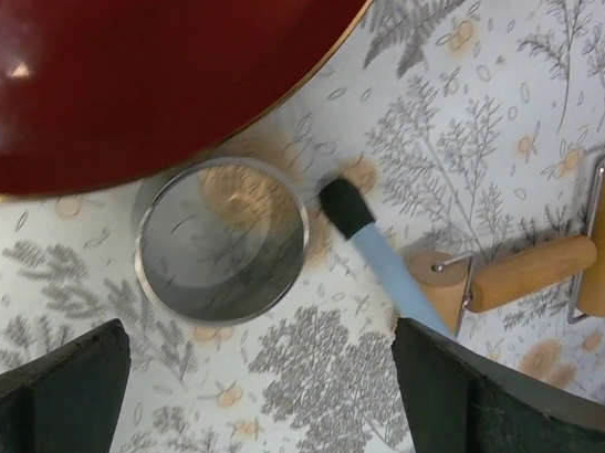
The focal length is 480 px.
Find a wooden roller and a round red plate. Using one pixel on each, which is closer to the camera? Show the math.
Wooden roller: at (546, 264), depth ≈ 27.7 cm
Round red plate: at (19, 98), depth ≈ 16.9 cm
Comparison: 16.9 < 27.7
Answer: round red plate
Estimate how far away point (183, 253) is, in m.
0.219
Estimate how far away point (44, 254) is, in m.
0.197
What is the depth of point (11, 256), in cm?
19.3
